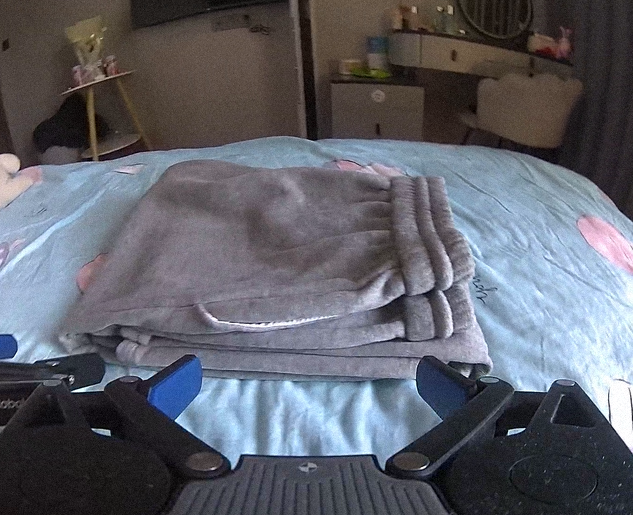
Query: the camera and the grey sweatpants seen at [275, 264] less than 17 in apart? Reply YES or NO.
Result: YES.
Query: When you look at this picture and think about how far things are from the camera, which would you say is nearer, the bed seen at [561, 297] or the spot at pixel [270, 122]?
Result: The bed seen at [561, 297].
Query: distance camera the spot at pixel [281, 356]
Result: 8.9 in.
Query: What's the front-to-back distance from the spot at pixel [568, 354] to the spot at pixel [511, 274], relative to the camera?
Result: 3.4 in.
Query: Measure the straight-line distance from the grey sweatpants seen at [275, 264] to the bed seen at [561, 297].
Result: 10.4 in.
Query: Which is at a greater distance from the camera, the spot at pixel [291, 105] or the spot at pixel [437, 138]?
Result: The spot at pixel [291, 105].
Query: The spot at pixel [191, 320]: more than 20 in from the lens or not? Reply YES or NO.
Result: NO.
